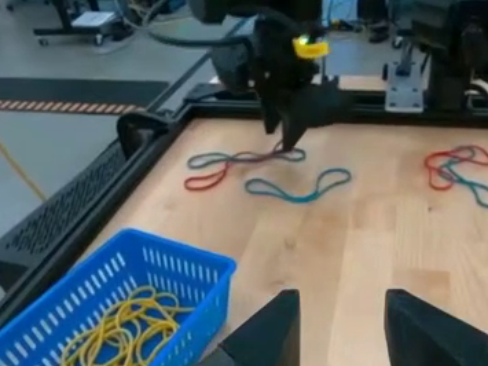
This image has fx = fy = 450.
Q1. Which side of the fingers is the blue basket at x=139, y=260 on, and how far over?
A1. 0.15 m left

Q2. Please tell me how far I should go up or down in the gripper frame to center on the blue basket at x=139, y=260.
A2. 0.09 m down

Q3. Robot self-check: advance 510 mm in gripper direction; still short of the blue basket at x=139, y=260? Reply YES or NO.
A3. NO

